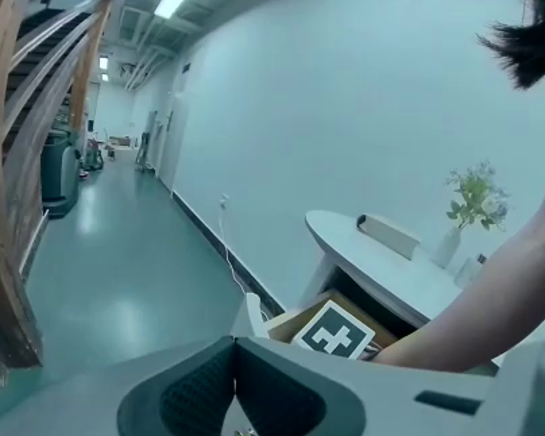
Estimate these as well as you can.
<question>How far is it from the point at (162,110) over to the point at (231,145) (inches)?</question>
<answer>99.0 inches</answer>
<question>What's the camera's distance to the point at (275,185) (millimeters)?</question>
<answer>1209 millimeters</answer>
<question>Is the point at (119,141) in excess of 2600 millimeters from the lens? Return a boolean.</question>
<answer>True</answer>
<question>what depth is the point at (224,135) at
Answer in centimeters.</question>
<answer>161.5 centimeters</answer>
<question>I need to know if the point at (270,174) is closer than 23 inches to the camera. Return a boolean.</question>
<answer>False</answer>
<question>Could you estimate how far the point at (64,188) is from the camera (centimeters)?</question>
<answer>110.4 centimeters</answer>
